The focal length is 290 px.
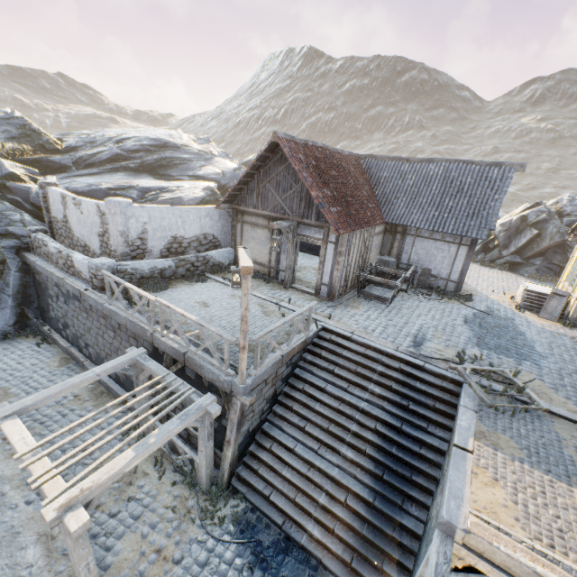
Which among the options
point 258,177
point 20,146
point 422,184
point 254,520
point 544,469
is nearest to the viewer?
point 544,469

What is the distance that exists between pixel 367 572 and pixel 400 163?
16036 mm

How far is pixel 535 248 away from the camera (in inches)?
743

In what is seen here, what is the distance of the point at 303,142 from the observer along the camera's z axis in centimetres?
1162

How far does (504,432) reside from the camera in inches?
251

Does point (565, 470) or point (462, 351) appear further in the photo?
point (462, 351)

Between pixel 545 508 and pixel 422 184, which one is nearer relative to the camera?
pixel 545 508

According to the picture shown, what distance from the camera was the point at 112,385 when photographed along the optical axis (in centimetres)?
1037

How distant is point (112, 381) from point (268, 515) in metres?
7.16

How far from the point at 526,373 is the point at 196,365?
9501 millimetres

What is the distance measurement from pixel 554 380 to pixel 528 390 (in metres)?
1.74

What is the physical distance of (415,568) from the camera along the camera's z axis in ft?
18.7

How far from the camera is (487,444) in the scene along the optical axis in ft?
19.8

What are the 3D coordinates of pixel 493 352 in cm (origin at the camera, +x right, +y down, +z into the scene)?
(674, 209, 948)

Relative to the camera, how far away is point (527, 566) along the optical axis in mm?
4090

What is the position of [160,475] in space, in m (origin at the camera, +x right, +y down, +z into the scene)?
(-3.45, 5.05, 7.79)

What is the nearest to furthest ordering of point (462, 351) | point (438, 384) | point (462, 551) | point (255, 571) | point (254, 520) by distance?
point (462, 551) → point (255, 571) → point (254, 520) → point (438, 384) → point (462, 351)

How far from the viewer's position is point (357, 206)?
12.4 meters

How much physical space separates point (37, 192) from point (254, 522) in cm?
1879

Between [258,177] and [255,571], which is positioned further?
[258,177]

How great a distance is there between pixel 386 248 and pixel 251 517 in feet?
42.2

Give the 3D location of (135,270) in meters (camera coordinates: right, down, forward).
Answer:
(-5.91, -0.71, 11.15)

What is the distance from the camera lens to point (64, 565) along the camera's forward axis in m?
6.07
